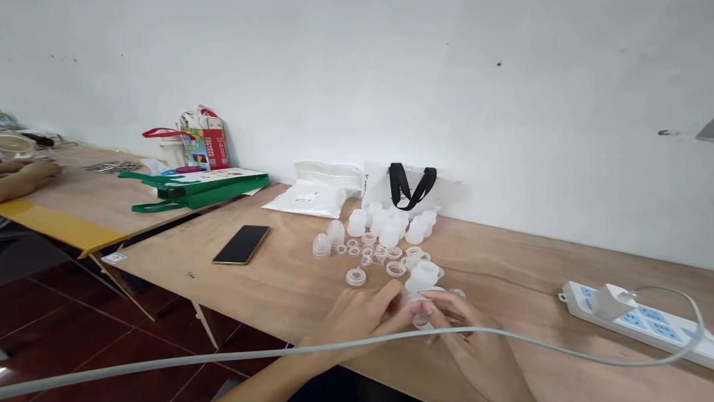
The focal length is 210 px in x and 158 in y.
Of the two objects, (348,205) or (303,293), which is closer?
(303,293)

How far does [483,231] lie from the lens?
743 millimetres

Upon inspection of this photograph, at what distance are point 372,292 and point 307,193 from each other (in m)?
0.562

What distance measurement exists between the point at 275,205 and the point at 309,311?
449 millimetres

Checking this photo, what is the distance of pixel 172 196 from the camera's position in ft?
2.429

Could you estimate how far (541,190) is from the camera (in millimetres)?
649

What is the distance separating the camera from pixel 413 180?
1.989ft

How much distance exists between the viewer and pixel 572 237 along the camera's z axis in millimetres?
705

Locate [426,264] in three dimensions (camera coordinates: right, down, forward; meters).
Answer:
(0.131, 0.158, 0.415)

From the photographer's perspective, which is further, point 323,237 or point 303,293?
point 323,237

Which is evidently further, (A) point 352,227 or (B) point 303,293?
(A) point 352,227

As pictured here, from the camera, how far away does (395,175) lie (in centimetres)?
56.6

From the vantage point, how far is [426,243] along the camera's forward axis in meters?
0.640

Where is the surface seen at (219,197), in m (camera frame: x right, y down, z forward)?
(-0.481, -0.017, 0.737)

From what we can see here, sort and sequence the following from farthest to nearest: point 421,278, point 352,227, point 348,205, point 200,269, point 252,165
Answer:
point 252,165, point 348,205, point 352,227, point 200,269, point 421,278

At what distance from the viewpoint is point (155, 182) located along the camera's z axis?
641 mm

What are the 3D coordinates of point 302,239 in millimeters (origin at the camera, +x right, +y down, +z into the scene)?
(-151, 139, 589)

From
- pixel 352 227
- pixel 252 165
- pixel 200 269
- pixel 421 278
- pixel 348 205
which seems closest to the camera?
pixel 421 278

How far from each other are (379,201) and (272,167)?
55.9 cm

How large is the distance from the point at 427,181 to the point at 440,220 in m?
0.298

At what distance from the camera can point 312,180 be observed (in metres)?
0.887

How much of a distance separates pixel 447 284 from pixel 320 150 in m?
0.673

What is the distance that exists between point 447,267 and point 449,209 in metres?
0.335
